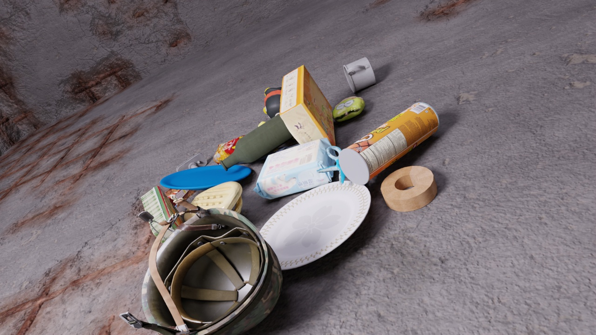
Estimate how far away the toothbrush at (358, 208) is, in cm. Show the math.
Opposite edges: (354, 183), (350, 235)
Actual size across the line of sight: about 9.8 cm
Size in the image = sqrt((354 - 350)^2 + (235 - 183)^2) = 52 px
Focal length: about 430 px
Distance = focal length * actual size / size in the image = 430 * 9.8 / 52 = 81.0 cm
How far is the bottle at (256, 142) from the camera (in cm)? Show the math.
Opposite edges: (222, 166), (285, 125)
Actual size across the line of sight: about 19.0 cm
Size in the image = sqrt((285 - 222)^2 + (166 - 125)^2) = 75 px
Distance = focal length * actual size / size in the image = 430 * 19.0 / 75 = 108.9 cm
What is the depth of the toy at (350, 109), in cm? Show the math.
Opposite edges: (332, 114), (364, 102)
Actual size across the line of sight: about 9.0 cm
Size in the image = sqrt((364 - 332)^2 + (114 - 102)^2) = 34 px
Distance = focal length * actual size / size in the image = 430 * 9.0 / 34 = 113.8 cm
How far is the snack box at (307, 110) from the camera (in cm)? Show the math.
Opposite edges: (289, 72), (334, 144)
Actual size across the line of sight: about 20.5 cm
Size in the image = sqrt((334 - 289)^2 + (144 - 72)^2) = 85 px
Distance = focal length * actual size / size in the image = 430 * 20.5 / 85 = 103.7 cm
